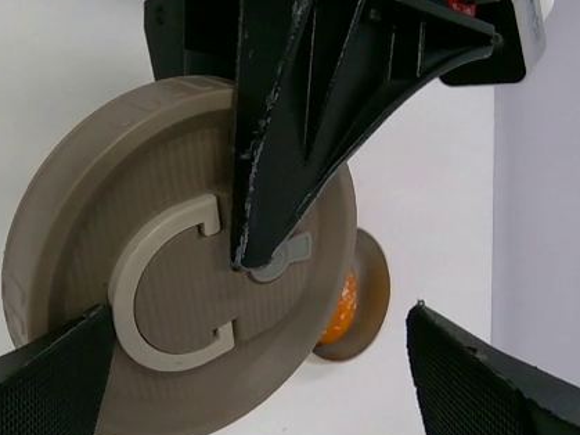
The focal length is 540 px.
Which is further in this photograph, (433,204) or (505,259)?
(505,259)

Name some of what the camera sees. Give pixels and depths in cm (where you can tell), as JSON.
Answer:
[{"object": "lid", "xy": [175, 330], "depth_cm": 15.0}, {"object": "orange food", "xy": [342, 302]}, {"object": "tan lunch box", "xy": [371, 295], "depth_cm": 46.1}]

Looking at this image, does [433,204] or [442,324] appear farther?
[433,204]

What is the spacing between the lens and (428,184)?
57.2 cm

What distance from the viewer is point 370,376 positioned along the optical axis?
0.520 m

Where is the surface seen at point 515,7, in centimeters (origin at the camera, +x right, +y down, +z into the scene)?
(8.4, -7.8, 20.6)

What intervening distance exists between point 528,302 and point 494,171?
158mm

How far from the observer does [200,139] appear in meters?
0.141

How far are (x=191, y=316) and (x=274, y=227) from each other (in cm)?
3.5

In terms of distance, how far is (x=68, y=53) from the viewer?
0.346 meters

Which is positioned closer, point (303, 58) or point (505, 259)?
point (303, 58)

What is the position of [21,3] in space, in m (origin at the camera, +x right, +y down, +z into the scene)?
(-0.165, -0.131, 0.329)

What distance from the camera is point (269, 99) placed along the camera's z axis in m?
0.132

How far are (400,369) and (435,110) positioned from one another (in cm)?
27.0

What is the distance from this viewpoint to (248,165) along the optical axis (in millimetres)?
139

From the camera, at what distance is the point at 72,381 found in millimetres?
113

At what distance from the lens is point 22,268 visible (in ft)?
0.389

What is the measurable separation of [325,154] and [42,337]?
0.296 feet
